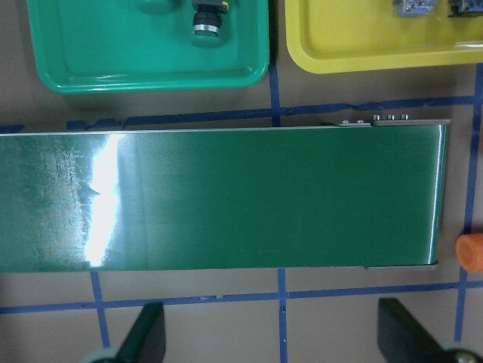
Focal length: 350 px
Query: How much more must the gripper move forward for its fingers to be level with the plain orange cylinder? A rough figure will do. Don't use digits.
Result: Ten inches.
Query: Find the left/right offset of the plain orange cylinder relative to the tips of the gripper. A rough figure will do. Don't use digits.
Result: Ten inches right.
